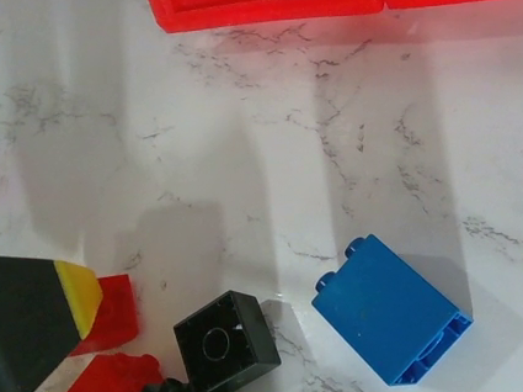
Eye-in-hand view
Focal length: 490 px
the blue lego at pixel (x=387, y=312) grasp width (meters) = 0.03
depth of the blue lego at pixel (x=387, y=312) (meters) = 0.15
